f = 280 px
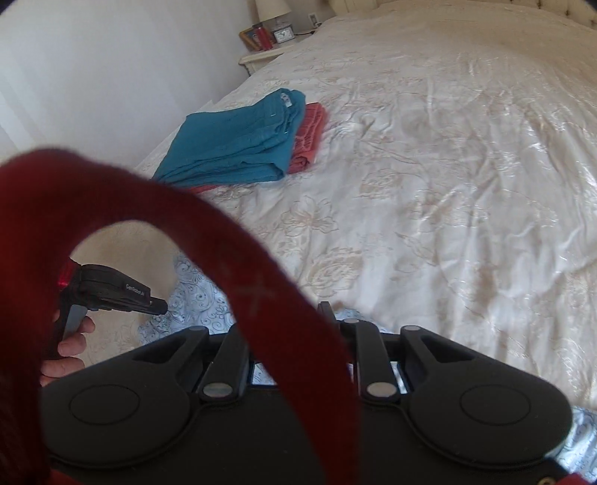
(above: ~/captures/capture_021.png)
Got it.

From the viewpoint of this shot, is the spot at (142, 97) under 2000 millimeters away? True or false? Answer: true
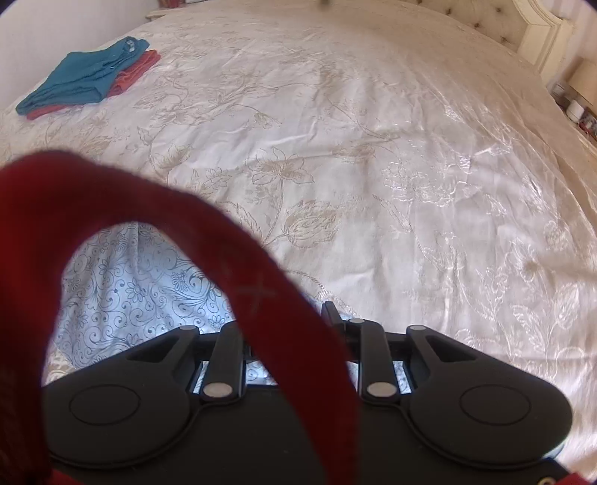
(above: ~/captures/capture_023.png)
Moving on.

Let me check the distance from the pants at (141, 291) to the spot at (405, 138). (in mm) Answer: roughly 376 millimeters
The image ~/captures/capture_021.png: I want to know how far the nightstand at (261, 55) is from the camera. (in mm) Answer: roughly 1308 millimeters
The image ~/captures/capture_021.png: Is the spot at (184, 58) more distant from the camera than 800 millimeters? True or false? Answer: true
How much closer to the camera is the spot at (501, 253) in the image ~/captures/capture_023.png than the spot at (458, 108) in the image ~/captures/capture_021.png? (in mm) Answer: 108 millimeters
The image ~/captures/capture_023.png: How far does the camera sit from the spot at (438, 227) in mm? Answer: roughly 279 millimeters
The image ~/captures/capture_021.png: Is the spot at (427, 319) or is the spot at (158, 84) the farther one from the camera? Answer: the spot at (158, 84)
